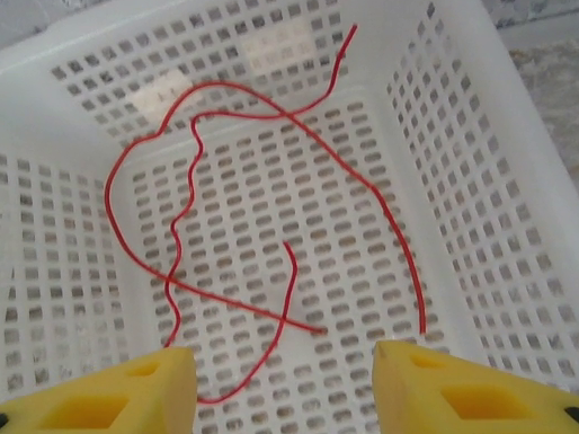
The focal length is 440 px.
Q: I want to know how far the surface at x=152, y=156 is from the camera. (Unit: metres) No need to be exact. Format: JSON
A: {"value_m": 0.31}
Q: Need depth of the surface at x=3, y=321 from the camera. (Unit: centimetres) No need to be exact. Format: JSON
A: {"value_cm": 21}
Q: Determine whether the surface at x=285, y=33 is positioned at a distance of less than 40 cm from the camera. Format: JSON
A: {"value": true}
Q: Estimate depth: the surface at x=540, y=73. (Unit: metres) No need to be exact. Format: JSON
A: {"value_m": 0.29}
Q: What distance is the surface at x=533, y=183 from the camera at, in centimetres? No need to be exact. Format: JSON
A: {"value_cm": 17}
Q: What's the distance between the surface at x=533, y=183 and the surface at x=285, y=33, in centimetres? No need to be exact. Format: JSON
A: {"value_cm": 15}
